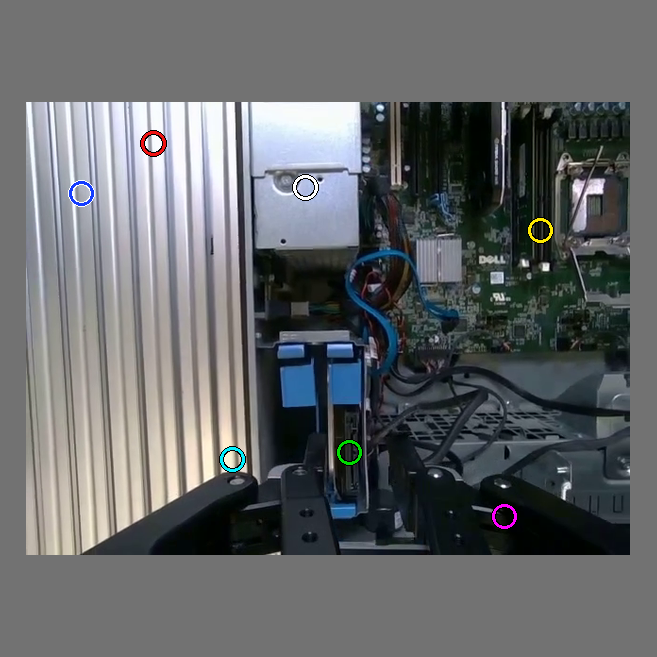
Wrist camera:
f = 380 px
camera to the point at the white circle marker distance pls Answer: roughly 22.2cm
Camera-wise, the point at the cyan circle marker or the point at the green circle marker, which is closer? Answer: the point at the green circle marker
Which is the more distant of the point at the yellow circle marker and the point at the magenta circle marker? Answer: the point at the yellow circle marker
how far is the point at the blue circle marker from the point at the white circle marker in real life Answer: roughly 29.7cm
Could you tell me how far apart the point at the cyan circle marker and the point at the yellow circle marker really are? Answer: roughly 38.6cm
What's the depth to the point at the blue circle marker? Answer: roughly 38.3cm
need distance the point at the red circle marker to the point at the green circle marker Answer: roughly 36.2cm
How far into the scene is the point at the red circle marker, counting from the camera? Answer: roughly 38.1cm
